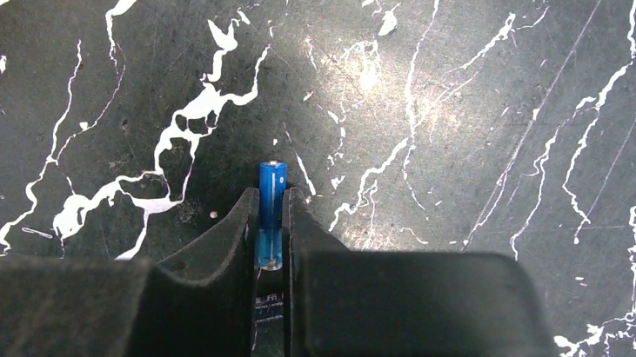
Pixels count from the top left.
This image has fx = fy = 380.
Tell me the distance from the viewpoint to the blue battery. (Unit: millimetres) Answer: 147 mm
